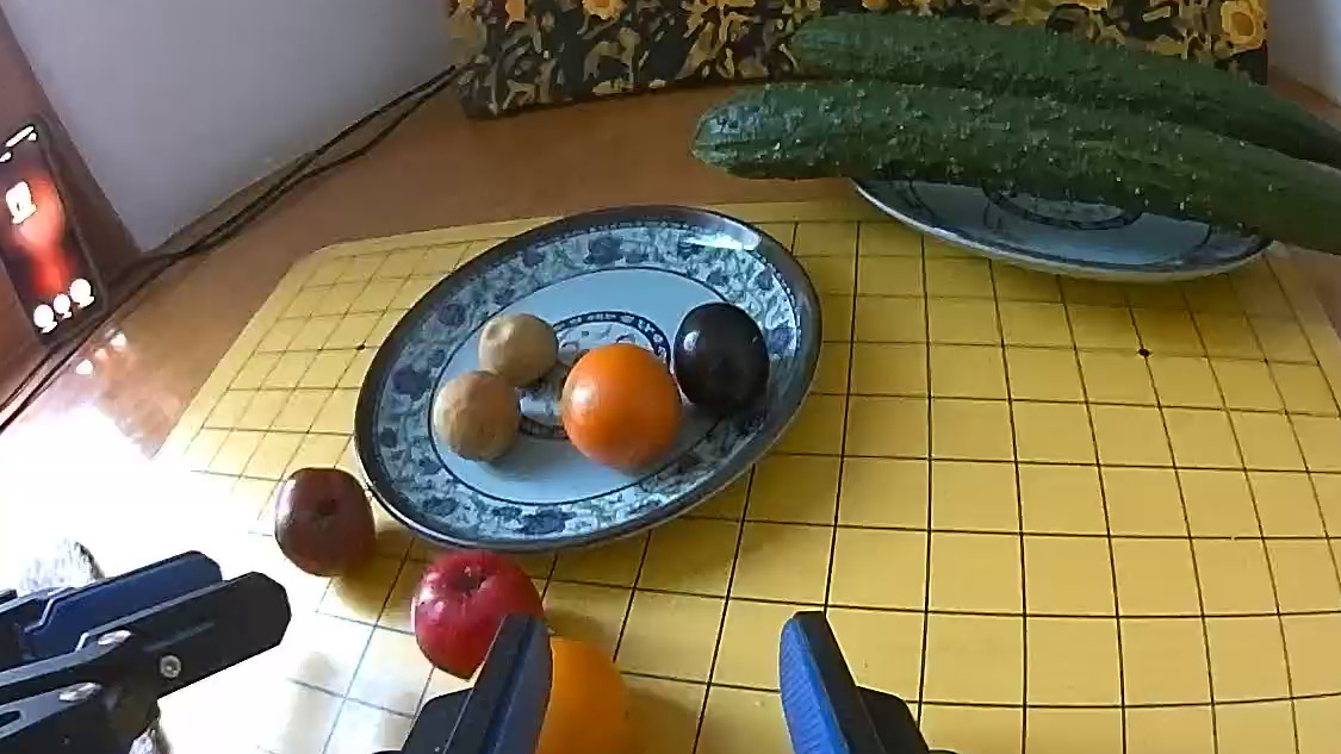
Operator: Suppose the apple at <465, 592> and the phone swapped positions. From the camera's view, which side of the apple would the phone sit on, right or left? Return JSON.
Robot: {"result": "right"}
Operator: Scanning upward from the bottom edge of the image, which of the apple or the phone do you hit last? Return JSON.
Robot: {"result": "the phone"}
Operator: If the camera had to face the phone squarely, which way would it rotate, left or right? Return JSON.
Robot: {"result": "left"}
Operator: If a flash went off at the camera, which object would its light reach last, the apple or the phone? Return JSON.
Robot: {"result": "the phone"}
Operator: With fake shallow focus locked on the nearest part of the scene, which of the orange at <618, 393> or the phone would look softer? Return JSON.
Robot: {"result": "the phone"}
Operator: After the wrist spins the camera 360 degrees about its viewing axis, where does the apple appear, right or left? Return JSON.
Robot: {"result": "left"}
